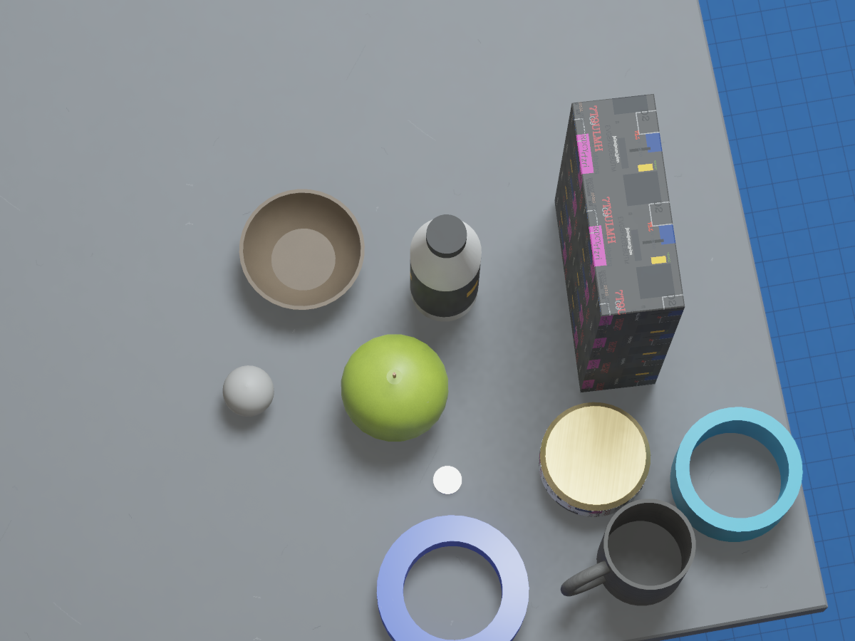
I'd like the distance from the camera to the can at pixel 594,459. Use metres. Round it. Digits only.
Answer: 2.1
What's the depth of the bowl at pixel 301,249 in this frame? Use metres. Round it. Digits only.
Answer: 2.2
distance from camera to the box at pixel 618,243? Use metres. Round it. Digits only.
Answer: 1.9
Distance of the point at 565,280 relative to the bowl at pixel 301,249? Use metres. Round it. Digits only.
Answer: 0.2
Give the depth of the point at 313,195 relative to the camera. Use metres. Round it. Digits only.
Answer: 2.2
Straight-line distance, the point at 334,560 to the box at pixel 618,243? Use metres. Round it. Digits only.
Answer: 0.4
